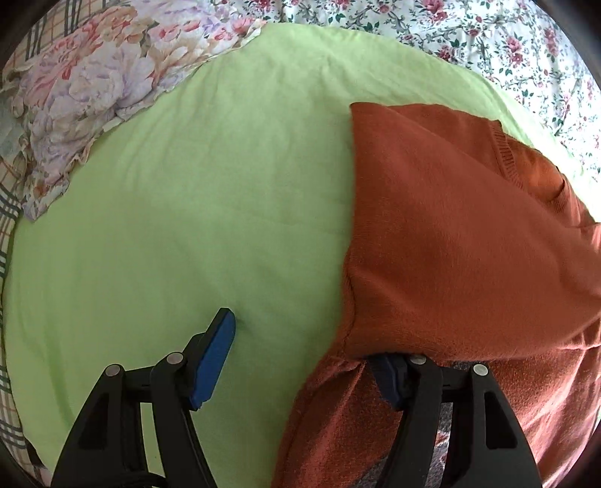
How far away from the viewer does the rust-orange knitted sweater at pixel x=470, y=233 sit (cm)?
About 11.6 cm.
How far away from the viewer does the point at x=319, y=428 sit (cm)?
About 9.3 cm.
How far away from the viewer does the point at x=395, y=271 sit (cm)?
About 11.5 cm.
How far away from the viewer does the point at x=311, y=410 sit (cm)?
About 10.0 cm.
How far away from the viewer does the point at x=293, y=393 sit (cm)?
About 10.5 cm.
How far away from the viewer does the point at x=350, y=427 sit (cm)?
About 9.7 cm.
